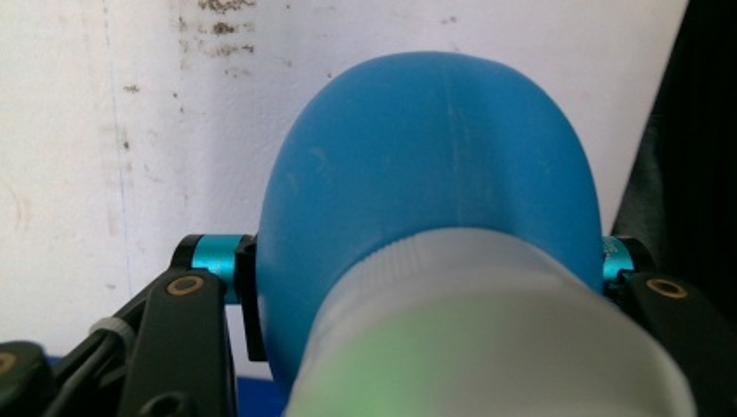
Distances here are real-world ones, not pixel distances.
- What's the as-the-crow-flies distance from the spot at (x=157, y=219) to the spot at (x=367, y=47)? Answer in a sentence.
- The distance from the spot at (x=157, y=219) to the spot at (x=367, y=47) is 16.0 cm.
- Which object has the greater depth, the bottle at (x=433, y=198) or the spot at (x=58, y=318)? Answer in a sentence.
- Between the bottle at (x=433, y=198) and the spot at (x=58, y=318), the object deeper in the scene is the spot at (x=58, y=318).
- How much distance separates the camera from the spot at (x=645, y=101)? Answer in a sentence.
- From where the picture was taken, the spot at (x=645, y=101) is about 21.2 cm away.
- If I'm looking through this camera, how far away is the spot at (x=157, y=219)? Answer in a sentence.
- Looking through the camera, the spot at (x=157, y=219) is about 22.7 cm away.
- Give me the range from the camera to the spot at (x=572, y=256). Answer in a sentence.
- The camera sees the spot at (x=572, y=256) at a depth of 8.5 cm.
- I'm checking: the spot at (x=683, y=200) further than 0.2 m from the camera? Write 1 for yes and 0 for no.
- 1
